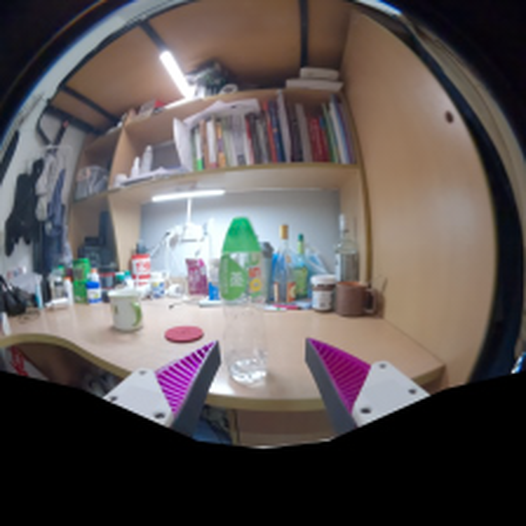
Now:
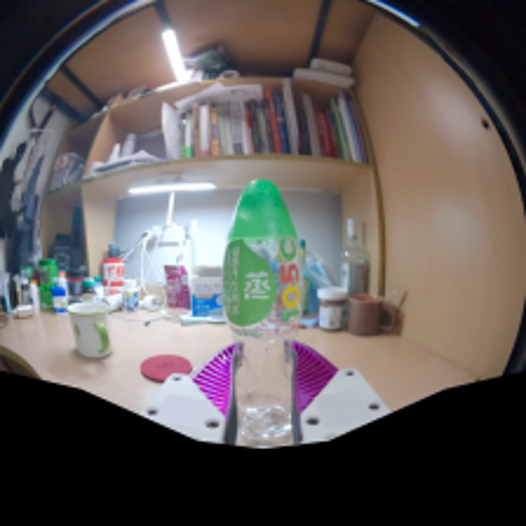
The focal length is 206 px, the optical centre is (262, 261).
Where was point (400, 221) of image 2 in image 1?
[381, 216]
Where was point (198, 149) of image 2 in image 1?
[207, 161]
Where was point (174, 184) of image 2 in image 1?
[190, 191]
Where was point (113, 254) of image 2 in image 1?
[140, 251]
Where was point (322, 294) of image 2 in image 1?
[315, 280]
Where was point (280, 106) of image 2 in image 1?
[275, 117]
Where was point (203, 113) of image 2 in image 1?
[209, 129]
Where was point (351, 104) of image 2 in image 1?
[340, 107]
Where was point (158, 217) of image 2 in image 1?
[179, 217]
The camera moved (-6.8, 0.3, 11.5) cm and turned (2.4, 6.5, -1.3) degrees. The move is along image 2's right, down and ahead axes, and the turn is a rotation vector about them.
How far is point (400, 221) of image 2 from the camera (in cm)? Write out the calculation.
In image 1: (381, 216)
Lens distortion: too large to triangulate
Depth by eye ≈ 42.9 cm
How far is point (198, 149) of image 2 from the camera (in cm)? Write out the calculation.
In image 1: (207, 161)
Lens distortion: too large to triangulate
Depth by eye ≈ 51.4 cm
